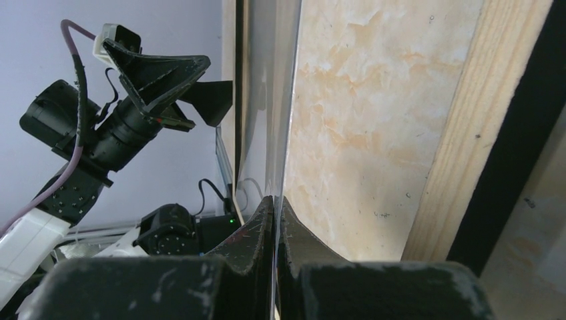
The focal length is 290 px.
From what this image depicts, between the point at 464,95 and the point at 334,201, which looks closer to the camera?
the point at 464,95

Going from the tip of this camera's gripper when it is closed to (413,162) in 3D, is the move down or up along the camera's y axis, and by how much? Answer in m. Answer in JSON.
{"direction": "up", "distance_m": 0.020}

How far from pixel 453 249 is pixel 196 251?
16.10 inches

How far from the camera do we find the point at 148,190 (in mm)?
743

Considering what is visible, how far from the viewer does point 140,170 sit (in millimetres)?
709

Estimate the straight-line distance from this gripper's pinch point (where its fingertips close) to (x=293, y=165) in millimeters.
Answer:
103

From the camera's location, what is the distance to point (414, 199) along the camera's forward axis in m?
0.120

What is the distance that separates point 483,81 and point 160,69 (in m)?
0.308

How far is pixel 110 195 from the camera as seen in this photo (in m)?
0.717

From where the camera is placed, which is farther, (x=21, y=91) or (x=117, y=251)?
(x=21, y=91)

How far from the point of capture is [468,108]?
0.239ft

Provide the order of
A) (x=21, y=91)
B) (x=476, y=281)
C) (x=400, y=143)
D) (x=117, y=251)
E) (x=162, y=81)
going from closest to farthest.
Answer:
(x=476, y=281) → (x=400, y=143) → (x=162, y=81) → (x=117, y=251) → (x=21, y=91)

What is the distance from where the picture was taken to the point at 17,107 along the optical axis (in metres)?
0.554

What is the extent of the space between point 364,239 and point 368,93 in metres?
0.077

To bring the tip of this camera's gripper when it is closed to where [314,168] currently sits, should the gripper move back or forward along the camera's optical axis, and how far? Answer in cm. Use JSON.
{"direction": "forward", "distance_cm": 6.2}

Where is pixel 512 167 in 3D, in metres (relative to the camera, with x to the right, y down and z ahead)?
(0.061, 0.001, 0.076)

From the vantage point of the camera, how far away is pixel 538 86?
6.7 centimetres

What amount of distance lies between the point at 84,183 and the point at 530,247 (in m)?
0.419

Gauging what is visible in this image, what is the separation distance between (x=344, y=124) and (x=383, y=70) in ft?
0.136

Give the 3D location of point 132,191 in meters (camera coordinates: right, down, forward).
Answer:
(-0.384, 0.076, 0.731)

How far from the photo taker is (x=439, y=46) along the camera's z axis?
10.2 cm

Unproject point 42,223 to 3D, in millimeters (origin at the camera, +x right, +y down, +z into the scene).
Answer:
(-305, 78, 360)

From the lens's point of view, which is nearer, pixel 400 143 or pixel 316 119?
pixel 400 143

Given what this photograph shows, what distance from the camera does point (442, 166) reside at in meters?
0.081

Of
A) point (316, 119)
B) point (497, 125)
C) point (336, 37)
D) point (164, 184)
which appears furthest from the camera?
point (164, 184)

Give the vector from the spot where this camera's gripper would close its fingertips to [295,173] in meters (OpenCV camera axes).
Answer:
(0.014, -0.011, 0.098)

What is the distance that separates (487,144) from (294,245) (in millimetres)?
56
